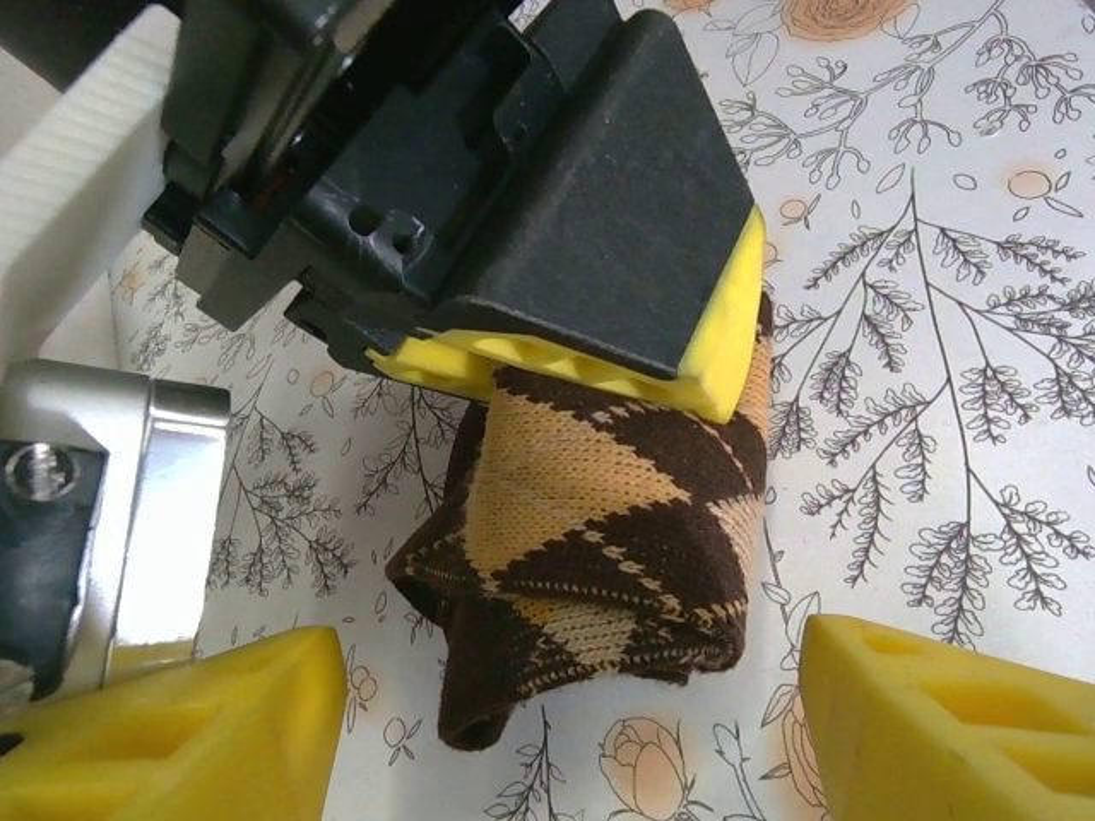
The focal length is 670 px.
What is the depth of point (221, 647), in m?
0.177
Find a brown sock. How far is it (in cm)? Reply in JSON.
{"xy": [584, 551], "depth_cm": 10.4}
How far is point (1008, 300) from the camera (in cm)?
15.0
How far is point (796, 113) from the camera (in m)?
0.199
